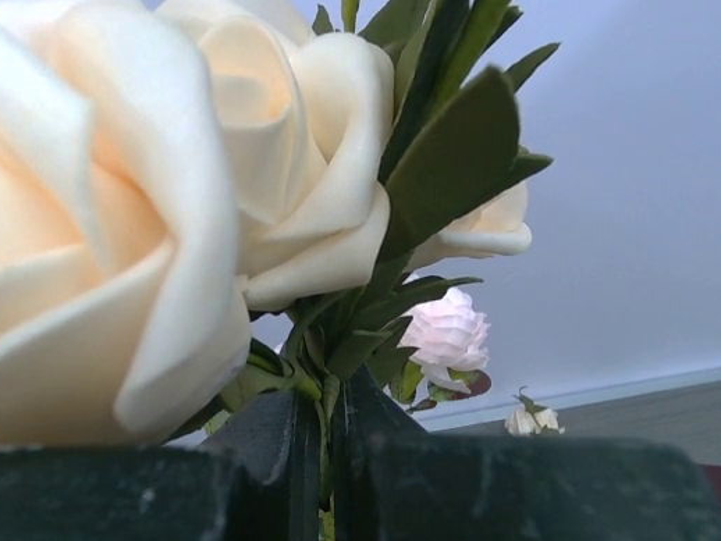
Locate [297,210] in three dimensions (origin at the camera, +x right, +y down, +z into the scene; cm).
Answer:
(-1.1, -1.0, 9.0)

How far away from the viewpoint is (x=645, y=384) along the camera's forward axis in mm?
794

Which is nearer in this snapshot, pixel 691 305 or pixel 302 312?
pixel 302 312

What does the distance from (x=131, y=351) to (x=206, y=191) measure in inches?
0.91

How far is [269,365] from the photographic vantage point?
0.120m

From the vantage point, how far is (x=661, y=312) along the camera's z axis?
0.747 m

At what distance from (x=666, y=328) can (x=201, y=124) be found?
82.8 cm

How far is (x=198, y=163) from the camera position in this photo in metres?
0.070

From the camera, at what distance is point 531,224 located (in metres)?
0.644

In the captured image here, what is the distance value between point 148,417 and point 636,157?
2.159 ft

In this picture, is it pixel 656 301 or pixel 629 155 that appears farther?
pixel 656 301

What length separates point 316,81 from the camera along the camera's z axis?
0.316 feet

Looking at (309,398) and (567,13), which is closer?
(309,398)

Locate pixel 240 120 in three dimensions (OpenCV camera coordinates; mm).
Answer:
(-18, -22, 81)

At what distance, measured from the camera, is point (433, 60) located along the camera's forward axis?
0.098m

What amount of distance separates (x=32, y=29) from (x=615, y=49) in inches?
23.45

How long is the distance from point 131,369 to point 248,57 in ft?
0.172

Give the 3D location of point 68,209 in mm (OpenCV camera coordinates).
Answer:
(-36, -7, 65)

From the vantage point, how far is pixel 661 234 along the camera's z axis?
680 millimetres

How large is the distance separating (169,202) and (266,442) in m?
0.038

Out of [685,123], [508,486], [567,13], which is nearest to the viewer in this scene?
[508,486]

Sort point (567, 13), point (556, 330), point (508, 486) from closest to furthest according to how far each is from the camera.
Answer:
point (508, 486) → point (567, 13) → point (556, 330)

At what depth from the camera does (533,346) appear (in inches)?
29.34
